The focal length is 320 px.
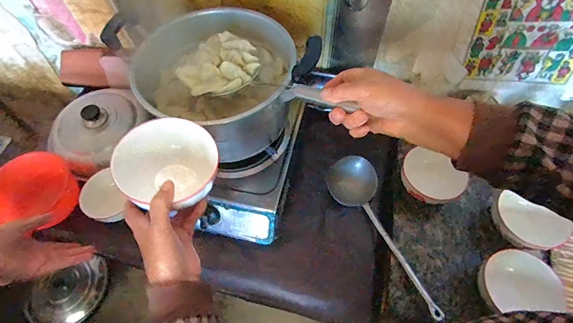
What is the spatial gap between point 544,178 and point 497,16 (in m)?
0.479

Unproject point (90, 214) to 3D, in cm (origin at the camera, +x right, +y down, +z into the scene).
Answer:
(-42.8, 11.6, 70.2)

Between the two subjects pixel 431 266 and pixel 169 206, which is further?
pixel 431 266

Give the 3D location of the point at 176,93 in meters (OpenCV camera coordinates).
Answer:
(-0.217, -0.133, 0.633)

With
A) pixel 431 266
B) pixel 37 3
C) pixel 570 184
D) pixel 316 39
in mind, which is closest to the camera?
pixel 570 184

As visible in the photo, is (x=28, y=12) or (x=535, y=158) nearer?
(x=535, y=158)

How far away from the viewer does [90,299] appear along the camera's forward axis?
132.1cm

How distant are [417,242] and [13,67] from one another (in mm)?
1397

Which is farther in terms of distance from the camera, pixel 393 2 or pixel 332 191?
pixel 332 191

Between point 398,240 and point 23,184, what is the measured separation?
837 mm

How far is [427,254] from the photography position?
663mm

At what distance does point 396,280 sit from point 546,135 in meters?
0.438

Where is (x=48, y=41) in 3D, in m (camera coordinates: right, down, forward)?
(-0.699, -0.352, 0.944)

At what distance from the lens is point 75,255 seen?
2.044 feet

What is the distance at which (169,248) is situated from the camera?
14.27 inches

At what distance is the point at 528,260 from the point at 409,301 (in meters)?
0.224

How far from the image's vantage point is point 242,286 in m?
0.710

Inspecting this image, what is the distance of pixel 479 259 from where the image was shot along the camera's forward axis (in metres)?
0.645

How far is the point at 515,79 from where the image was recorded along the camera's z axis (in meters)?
0.738

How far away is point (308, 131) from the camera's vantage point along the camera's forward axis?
785 mm

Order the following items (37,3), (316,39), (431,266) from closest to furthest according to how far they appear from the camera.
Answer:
(316,39) → (431,266) → (37,3)

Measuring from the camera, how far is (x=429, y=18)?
2.180 ft

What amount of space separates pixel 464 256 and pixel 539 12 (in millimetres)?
494
